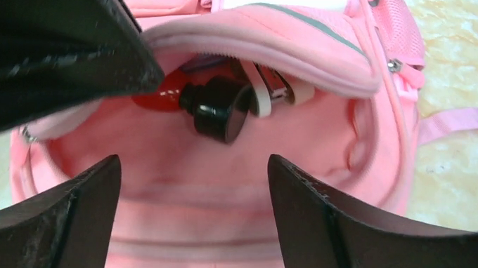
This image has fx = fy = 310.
[request] Which way must the black mass at (24, 34) move to reach the black cap at (218, 108), left or right?
[reply] right
[request] Does moving the black cap at (218, 108) to where the black mass at (24, 34) is mean moving it farther from the camera or closer to the camera?
[reply] closer
[request] Relative to the photo, should the black mass at (24, 34) be pushed down or up so it arrives at the black cap at (218, 108)?
[reply] down
